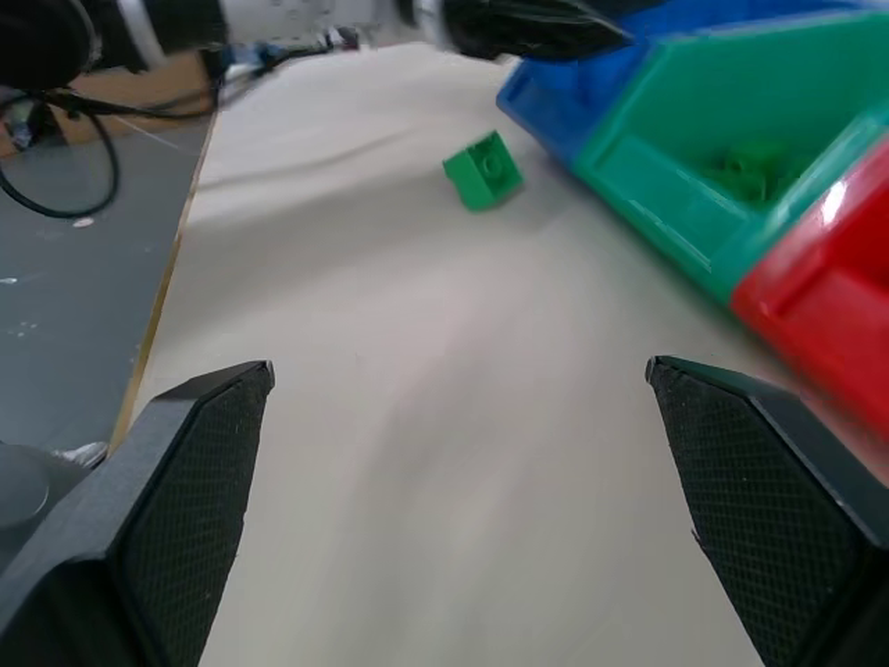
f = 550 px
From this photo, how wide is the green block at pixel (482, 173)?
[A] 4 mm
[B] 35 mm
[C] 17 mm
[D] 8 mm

B

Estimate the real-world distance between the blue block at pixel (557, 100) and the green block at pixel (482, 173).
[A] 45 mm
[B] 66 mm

B

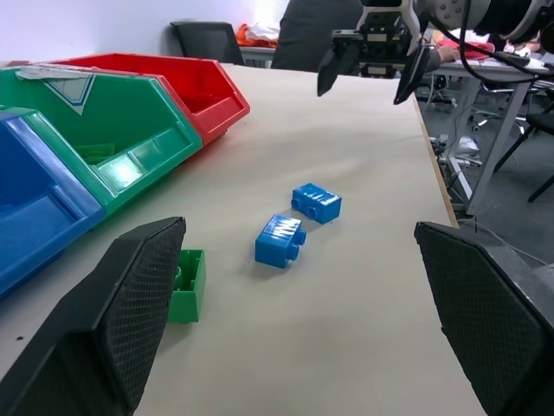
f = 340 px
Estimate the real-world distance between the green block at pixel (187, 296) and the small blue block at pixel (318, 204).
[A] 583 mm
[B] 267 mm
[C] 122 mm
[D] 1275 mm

C

